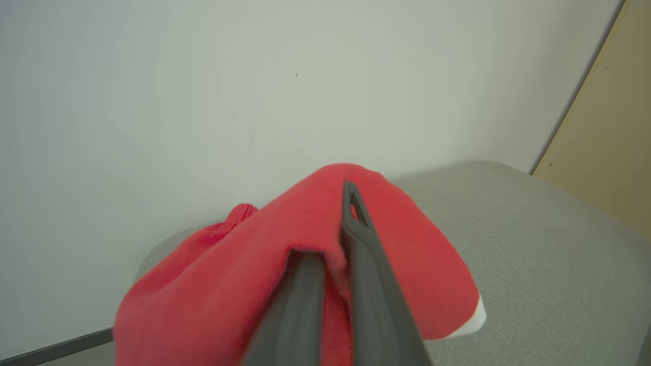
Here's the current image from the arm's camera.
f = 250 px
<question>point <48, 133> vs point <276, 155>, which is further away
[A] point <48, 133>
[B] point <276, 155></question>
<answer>B</answer>
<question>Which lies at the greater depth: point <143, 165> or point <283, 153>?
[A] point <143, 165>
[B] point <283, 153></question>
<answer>B</answer>
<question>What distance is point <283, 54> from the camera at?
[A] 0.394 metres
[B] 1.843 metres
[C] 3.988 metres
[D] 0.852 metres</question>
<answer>A</answer>
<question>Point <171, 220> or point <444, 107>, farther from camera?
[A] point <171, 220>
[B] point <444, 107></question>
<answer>B</answer>
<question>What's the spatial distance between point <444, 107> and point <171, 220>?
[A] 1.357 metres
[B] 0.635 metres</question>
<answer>B</answer>
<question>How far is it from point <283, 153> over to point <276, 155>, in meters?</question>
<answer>0.014 metres.</answer>
